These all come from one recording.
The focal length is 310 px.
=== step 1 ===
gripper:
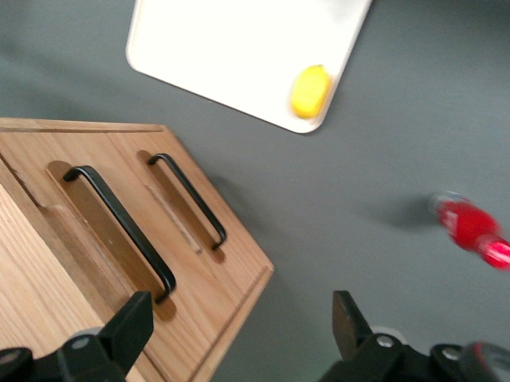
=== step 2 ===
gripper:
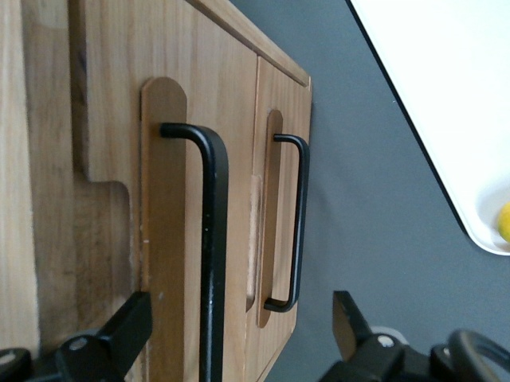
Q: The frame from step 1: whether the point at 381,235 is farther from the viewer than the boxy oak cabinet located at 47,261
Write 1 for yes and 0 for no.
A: 1
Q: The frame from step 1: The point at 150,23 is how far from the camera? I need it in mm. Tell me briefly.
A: Around 547 mm.
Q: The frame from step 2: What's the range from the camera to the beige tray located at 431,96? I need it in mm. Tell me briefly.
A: 334 mm or so.
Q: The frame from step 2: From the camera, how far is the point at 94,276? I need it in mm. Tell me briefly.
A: About 125 mm from the camera.
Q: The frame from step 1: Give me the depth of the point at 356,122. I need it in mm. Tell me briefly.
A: I'd estimate 486 mm.
